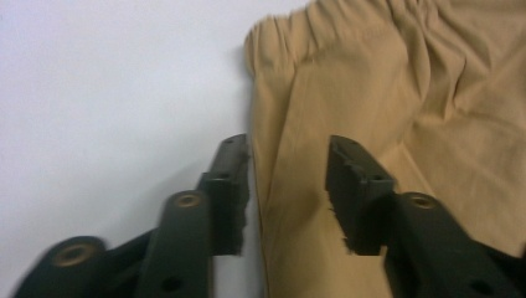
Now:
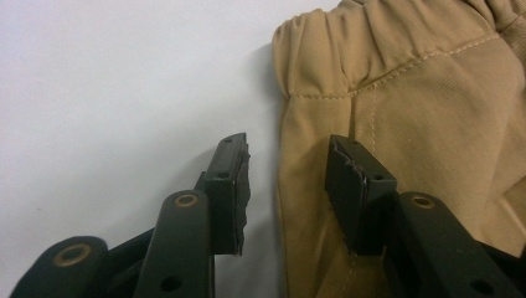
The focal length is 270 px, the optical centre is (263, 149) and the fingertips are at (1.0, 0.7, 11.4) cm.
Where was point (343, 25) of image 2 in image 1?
[289, 25]
